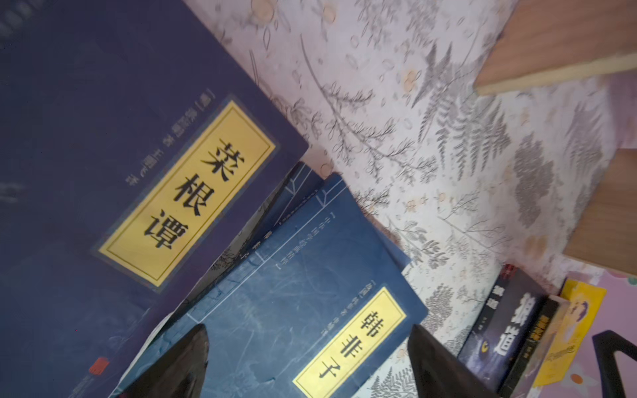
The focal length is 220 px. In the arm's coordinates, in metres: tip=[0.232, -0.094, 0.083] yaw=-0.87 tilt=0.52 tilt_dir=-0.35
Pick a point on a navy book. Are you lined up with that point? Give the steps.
Navy book: at (317, 307)
Where the gripper would land: (275, 275)
Offset right in the image ≈ 0.027 m
Offset up in the image ≈ -0.027 m
Image right, in the arm's axes = (cos(yaw), sin(yaw)) = (cos(-0.87), sin(-0.87)) = (0.645, -0.764)
Image up, in the arm's axes = (-sin(yaw), cos(yaw)) = (0.764, 0.645)
Move = offset right × image right + offset up × image up = 0.027 × (0.645, -0.764) + (-0.027) × (0.764, 0.645) = (-0.003, -0.038) m
Goal = tip + move = (0.232, -0.094) + (-0.003, -0.038) = (0.229, -0.132) m
Length of the move = √((-0.003)² + (-0.038)²) = 0.038 m
Lined up (within 0.02 m)? 0.038 ≥ 0.02, so no
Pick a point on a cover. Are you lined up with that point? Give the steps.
Cover: at (489, 350)
Where the gripper would land: (275, 275)
Offset right in the image ≈ 0.297 m
Offset up in the image ≈ -0.176 m
Image right, in the arm's axes = (cos(yaw), sin(yaw)) = (cos(-0.87), sin(-0.87)) = (0.645, -0.764)
Image up, in the arm's axes = (-sin(yaw), cos(yaw)) = (0.764, 0.645)
Move = offset right × image right + offset up × image up = 0.297 × (0.645, -0.764) + (-0.176) × (0.764, 0.645) = (0.057, -0.340) m
Goal = tip + move = (0.232, -0.094) + (0.057, -0.340) = (0.289, -0.434) m
Length of the move = √(0.057² + (-0.340)²) = 0.345 m
Lined up (within 0.02 m)? 0.345 ≥ 0.02, so no
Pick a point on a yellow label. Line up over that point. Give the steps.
Yellow label: at (156, 236)
Where the gripper would land: (275, 275)
Offset right in the image ≈ -0.058 m
Offset up in the image ≈ 0.033 m
Image right, in the arm's axes = (cos(yaw), sin(yaw)) = (cos(-0.87), sin(-0.87)) = (0.645, -0.764)
Image up, in the arm's axes = (-sin(yaw), cos(yaw)) = (0.764, 0.645)
Move = offset right × image right + offset up × image up = -0.058 × (0.645, -0.764) + 0.033 × (0.764, 0.645) = (-0.012, 0.066) m
Goal = tip + move = (0.232, -0.094) + (-0.012, 0.066) = (0.220, -0.028) m
Length of the move = √((-0.012)² + 0.066²) = 0.067 m
Already lined up (within 0.02 m)? 0.067 ≥ 0.02, so no
